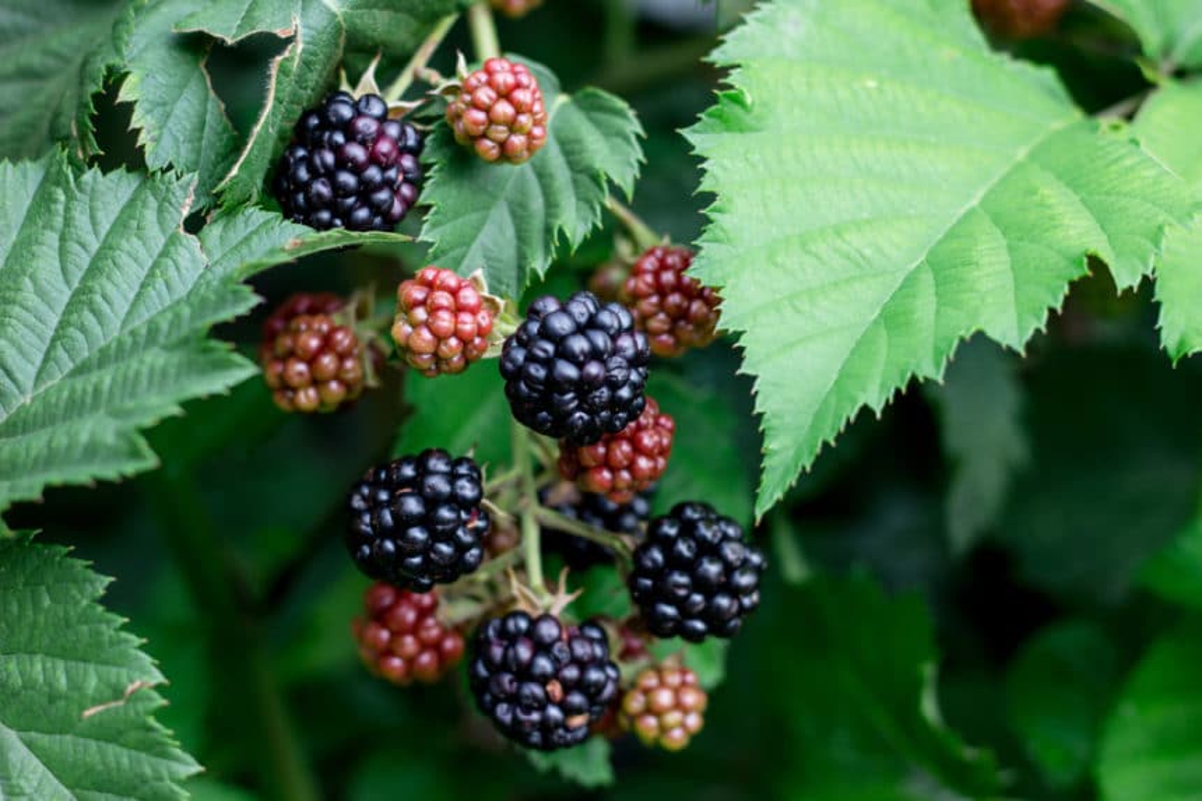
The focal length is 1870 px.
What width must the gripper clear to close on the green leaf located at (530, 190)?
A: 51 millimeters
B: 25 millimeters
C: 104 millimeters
B: 25 millimeters
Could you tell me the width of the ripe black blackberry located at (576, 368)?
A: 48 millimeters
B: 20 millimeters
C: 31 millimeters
B: 20 millimeters
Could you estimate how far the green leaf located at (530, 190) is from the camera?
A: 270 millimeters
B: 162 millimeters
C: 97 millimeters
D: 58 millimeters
A: 270 millimeters
